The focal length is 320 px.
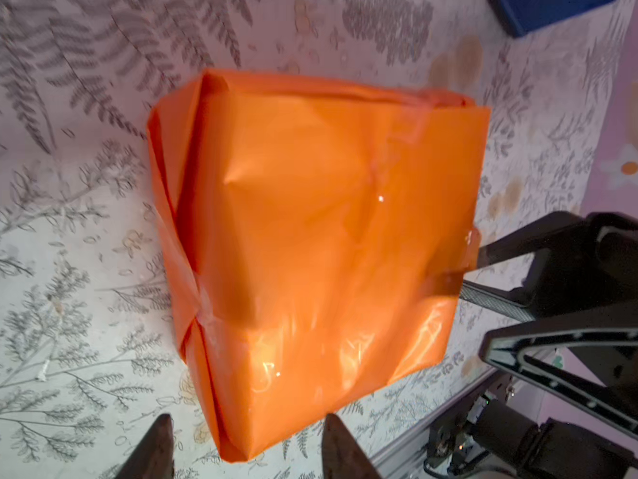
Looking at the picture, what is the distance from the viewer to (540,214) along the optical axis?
493 mm

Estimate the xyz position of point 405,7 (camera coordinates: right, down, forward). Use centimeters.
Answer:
(5.6, -14.9, 24.0)

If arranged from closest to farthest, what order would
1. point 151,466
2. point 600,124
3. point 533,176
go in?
point 151,466 → point 533,176 → point 600,124

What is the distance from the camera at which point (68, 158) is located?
0.122 meters

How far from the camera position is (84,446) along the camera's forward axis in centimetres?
15.3

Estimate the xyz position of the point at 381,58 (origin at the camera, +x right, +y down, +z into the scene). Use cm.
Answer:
(3.9, -11.6, 23.6)

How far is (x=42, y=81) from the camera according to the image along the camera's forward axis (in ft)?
0.364

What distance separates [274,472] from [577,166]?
0.543 m

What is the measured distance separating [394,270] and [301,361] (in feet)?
0.193

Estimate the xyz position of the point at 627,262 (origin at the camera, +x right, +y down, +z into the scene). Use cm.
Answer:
(15.2, 1.1, 20.2)

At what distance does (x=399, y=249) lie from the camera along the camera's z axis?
0.515ft

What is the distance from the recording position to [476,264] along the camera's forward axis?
0.693 feet

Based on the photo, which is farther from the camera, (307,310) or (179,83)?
(179,83)

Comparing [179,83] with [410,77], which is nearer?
[179,83]

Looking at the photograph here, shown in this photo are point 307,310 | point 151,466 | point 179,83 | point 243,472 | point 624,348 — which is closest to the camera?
point 151,466

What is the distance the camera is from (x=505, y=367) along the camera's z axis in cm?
20.7

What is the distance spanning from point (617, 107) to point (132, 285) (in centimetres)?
71.0

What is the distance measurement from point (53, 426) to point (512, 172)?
463mm

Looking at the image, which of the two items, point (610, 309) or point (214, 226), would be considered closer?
point (214, 226)

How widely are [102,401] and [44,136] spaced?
0.428ft

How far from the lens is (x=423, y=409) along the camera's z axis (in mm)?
414

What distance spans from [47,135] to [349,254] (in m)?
0.135

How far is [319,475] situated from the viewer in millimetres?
305
